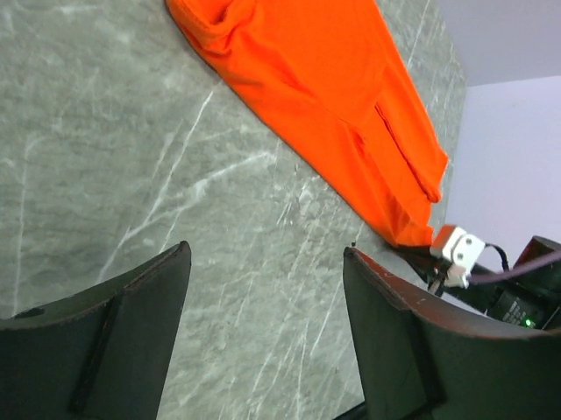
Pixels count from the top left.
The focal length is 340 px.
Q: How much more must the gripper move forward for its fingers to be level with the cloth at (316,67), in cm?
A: ~25.3 centimetres
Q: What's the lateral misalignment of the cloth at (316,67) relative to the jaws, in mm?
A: 41 millimetres to the right
